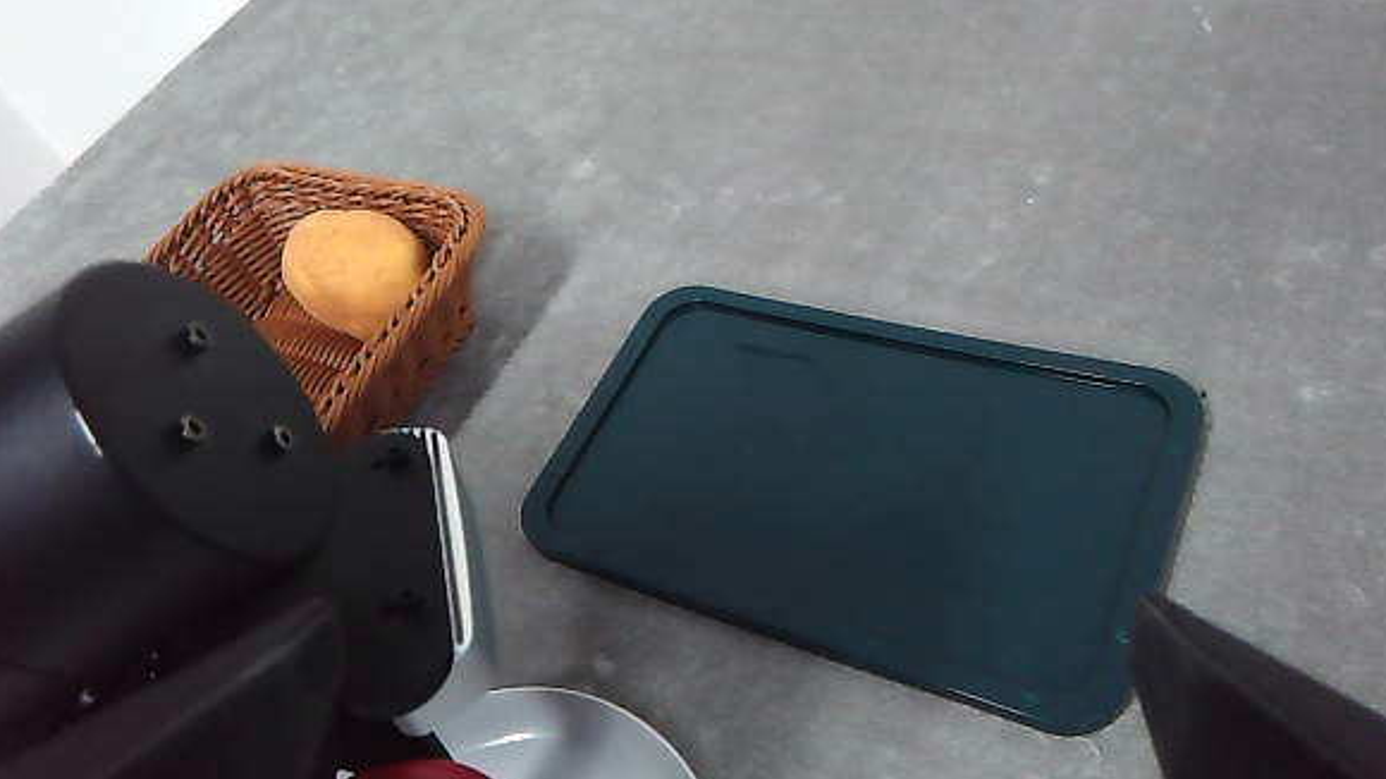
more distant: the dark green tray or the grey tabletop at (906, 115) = The grey tabletop
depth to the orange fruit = 54 cm
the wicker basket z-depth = 52 cm
